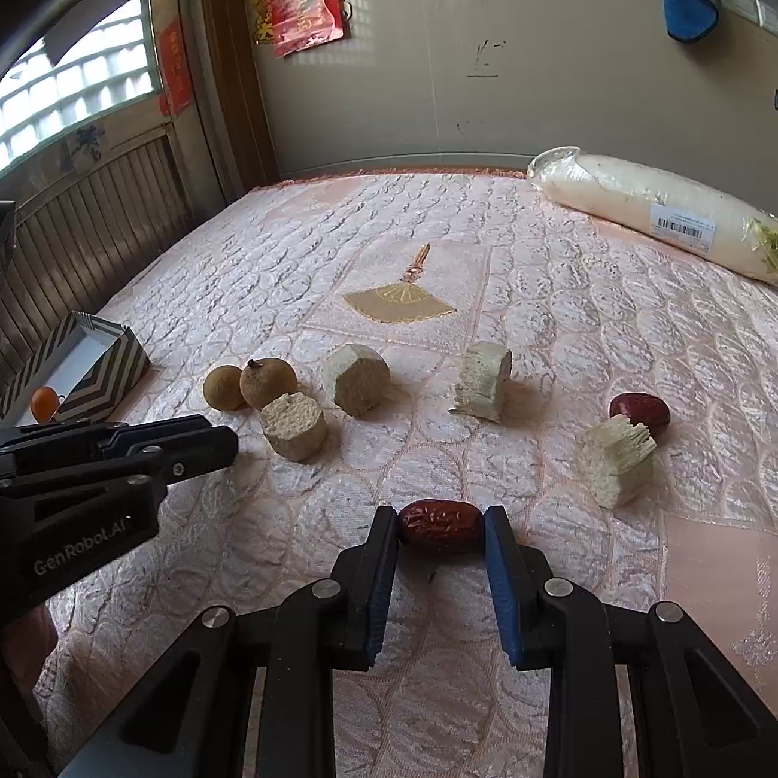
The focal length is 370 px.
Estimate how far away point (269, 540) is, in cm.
13.0
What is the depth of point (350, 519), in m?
0.134
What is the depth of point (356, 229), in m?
0.304
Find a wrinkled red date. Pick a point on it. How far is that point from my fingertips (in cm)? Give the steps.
Where the fingertips would meet: at (435, 527), depth ~ 12.9 cm
Wrinkled red date: at (431, 525), depth ~ 11.7 cm
Ahead = object depth - fingertip depth = 11.7 - 12.9 = -1.2 cm
Right of the fingertips ~ -0.1 cm
Down from the fingertips ~ -0.4 cm
Straight-line distance = sqrt(ahead**2 + right**2 + down**2) = sqrt((-1.2)**2 + (-0.1)**2 + (-0.4)**2) = 1.3 cm
